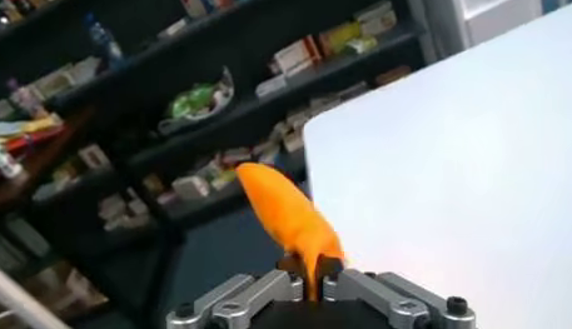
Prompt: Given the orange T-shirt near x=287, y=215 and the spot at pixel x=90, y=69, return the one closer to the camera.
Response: The orange T-shirt near x=287, y=215.

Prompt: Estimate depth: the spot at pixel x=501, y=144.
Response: Approximately 42.0 cm.

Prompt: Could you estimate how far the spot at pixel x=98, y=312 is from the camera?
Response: Approximately 183.4 cm.

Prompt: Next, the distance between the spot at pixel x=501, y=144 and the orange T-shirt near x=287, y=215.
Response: Approximately 27.5 cm.

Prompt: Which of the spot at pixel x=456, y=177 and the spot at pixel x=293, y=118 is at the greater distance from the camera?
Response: The spot at pixel x=293, y=118.

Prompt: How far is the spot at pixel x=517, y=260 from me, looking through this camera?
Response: Approximately 31.7 cm.

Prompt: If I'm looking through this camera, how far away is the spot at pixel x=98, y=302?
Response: Approximately 184.0 cm.

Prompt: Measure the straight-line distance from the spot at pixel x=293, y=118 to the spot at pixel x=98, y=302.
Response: Approximately 121.3 cm.

